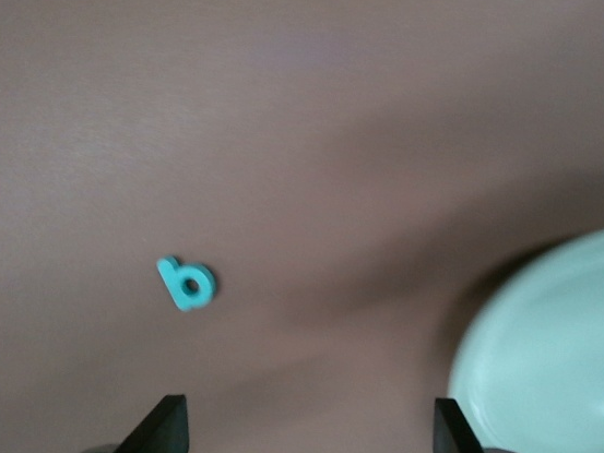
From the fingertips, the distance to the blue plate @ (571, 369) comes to 18cm.
